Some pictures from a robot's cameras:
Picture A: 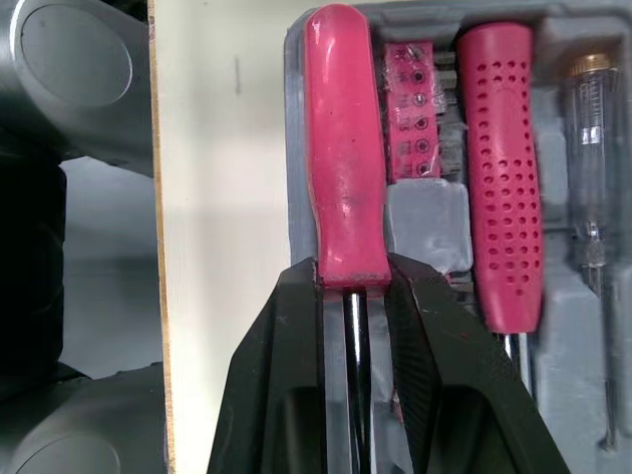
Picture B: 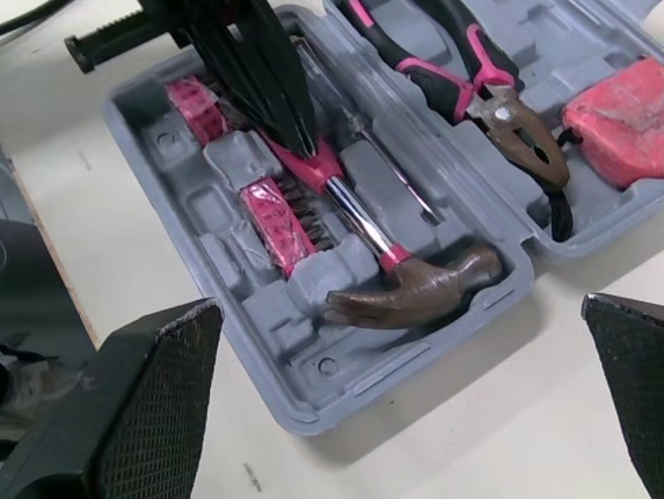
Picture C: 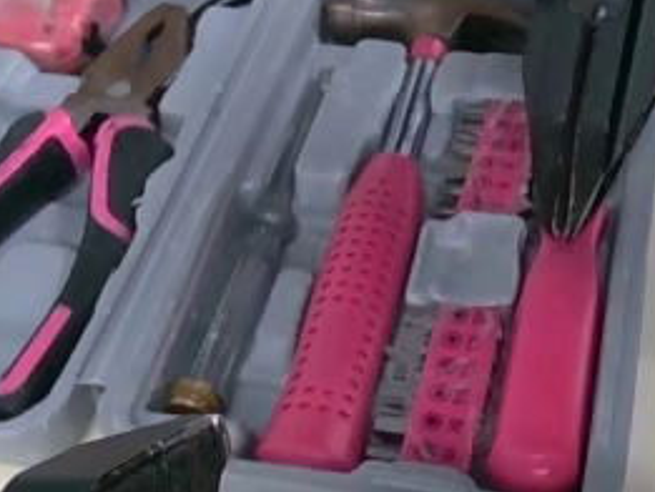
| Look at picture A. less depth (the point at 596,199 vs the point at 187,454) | the point at 596,199 |
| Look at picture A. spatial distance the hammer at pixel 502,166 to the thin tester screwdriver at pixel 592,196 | 3.3 cm |
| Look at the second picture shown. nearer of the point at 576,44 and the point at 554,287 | the point at 554,287 |
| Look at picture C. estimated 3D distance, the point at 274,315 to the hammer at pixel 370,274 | 2.6 cm |
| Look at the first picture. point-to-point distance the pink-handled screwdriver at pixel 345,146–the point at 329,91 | 1.5 cm |
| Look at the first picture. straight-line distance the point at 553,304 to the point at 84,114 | 24.7 cm |
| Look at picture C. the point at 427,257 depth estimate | 25.0 cm |
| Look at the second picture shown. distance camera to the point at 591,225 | 21.1 cm |
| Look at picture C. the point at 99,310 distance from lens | 24.6 cm |
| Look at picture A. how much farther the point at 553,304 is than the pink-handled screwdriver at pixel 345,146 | 2.5 cm |
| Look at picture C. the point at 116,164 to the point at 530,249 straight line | 11.2 cm |
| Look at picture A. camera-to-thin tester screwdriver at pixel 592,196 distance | 12.4 cm |
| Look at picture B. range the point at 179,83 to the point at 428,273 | 15.8 cm |
